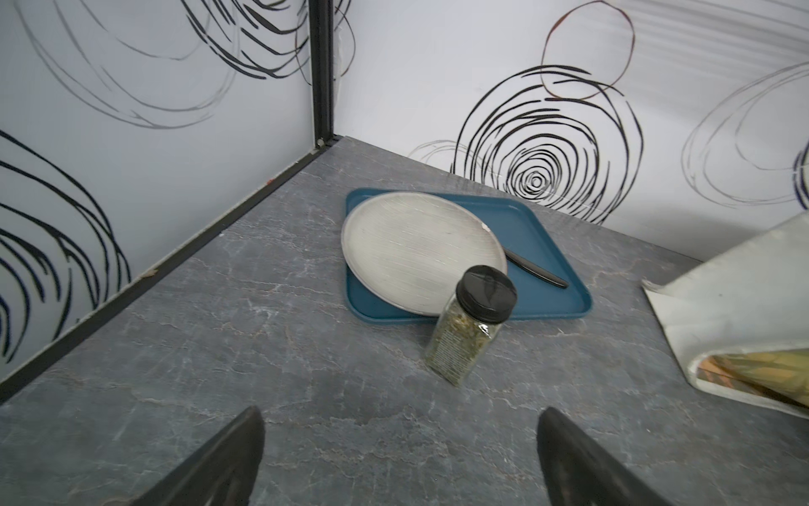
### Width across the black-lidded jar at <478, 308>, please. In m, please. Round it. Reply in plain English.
Side to side, the width of the black-lidded jar at <478, 308> is about 0.04 m.

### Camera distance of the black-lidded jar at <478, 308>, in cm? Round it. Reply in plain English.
In camera coordinates, the black-lidded jar at <478, 308> has a depth of 19 cm.

